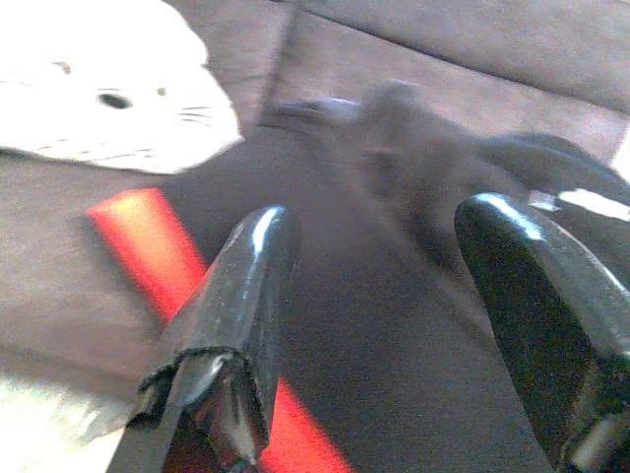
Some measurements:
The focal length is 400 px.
For this image, determine the depth of the surface at 258,182.

about 128 millimeters

which is nearer, the surface at 542,230 or the surface at 379,215

the surface at 542,230

Let me know the depth of the surface at 246,275.

about 67 millimeters

what is distance of the surface at 386,196 to the camera

about 130 millimeters

